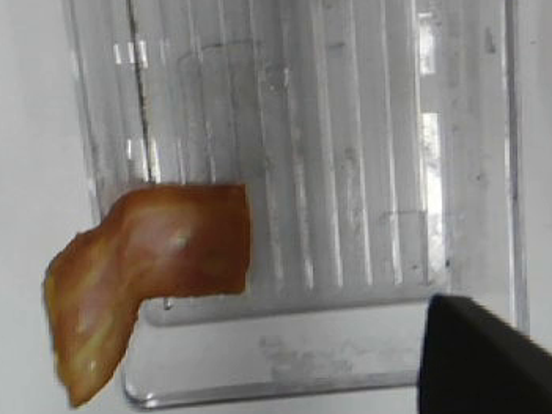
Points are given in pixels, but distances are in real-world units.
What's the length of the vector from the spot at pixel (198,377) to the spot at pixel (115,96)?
4.5 inches.

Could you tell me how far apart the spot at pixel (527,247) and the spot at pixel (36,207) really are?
7.3 inches.

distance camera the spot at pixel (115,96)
10.8 inches.

